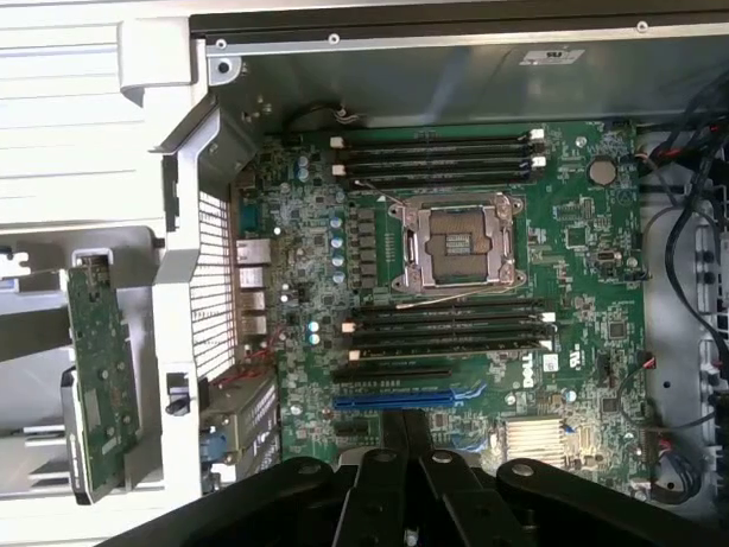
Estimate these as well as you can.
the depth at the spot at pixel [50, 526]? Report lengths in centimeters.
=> 38.1 cm
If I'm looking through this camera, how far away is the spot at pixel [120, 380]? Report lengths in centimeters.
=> 34.3 cm
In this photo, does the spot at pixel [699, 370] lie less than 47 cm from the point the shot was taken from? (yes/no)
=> Yes
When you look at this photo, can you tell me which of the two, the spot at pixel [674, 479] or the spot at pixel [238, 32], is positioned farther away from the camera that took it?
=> The spot at pixel [674, 479]
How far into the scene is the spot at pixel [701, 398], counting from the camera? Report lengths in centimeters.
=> 36.5 cm
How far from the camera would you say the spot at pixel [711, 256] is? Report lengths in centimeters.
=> 35.5 cm
